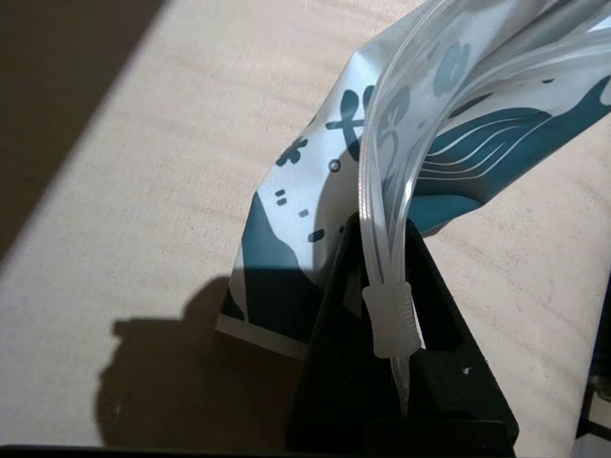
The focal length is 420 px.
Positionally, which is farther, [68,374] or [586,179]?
[586,179]

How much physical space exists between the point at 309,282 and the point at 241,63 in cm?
8.2

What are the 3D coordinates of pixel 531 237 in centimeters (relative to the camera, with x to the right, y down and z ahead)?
(8.5, 0.3, 14.9)

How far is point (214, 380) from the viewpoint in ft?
0.410

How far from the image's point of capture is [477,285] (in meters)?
0.141

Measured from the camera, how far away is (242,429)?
12.3cm

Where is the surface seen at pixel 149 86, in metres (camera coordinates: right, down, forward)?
(-0.051, -0.047, 0.143)

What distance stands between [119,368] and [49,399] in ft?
0.059

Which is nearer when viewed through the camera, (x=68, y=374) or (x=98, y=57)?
(x=68, y=374)

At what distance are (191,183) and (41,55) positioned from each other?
63 mm

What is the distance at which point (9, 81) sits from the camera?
13.7 cm

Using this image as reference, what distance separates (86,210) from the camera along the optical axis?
131 mm

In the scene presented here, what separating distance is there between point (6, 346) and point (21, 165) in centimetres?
5.2

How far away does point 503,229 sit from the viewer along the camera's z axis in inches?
5.81

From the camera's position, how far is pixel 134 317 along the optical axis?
0.126m

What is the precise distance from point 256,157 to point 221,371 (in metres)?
0.069

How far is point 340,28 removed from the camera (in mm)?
158

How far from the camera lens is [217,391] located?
0.124 m

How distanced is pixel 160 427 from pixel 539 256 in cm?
13.8

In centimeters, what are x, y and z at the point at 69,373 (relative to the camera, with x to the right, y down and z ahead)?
(-6.4, 4.0, 12.0)

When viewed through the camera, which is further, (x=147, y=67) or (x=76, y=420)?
(x=147, y=67)
